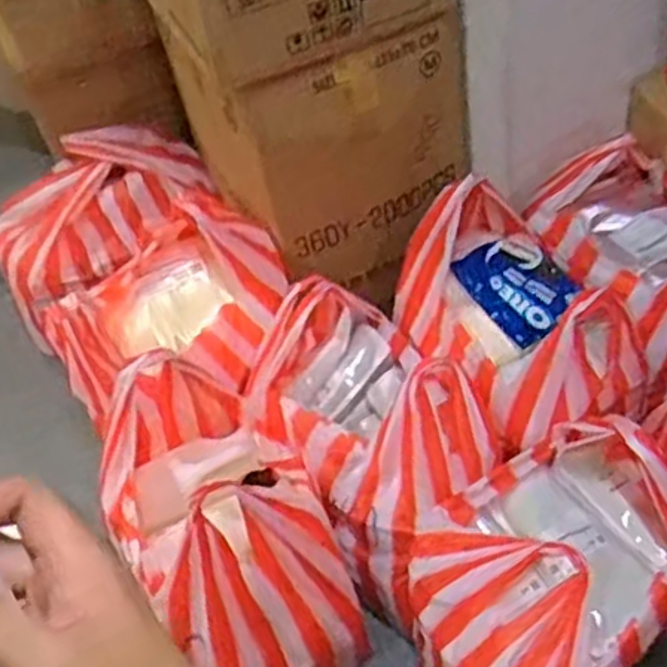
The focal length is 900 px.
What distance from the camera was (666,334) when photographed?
4.539 ft

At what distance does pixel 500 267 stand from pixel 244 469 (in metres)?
0.52

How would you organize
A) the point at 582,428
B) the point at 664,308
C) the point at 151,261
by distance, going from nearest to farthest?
the point at 582,428, the point at 664,308, the point at 151,261

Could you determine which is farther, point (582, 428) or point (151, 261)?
point (151, 261)

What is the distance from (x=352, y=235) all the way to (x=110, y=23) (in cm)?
56.3

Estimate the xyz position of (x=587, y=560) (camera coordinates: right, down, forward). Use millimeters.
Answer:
(346, 311, 1182)

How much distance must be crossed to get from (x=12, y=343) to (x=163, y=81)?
63.7 cm

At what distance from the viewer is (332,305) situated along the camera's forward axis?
1490 mm

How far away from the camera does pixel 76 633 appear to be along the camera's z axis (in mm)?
317

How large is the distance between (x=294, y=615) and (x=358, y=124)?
764 mm

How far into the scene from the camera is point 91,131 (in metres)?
1.77

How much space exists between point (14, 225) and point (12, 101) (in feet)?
1.64

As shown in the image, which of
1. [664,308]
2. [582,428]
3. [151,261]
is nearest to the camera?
[582,428]

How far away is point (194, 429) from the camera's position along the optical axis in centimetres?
139.7

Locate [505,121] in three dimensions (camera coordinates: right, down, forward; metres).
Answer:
(0.276, -0.337, 1.438)

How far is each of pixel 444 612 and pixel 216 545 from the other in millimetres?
317

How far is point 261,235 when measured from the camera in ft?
5.08

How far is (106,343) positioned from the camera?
4.865ft

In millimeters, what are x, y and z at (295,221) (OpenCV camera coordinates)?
(-59, -184, 1539)

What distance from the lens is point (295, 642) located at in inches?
52.10

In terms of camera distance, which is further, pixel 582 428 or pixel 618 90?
pixel 618 90

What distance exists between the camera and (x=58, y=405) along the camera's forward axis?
6.130 feet

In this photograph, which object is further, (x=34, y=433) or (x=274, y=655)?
(x=34, y=433)
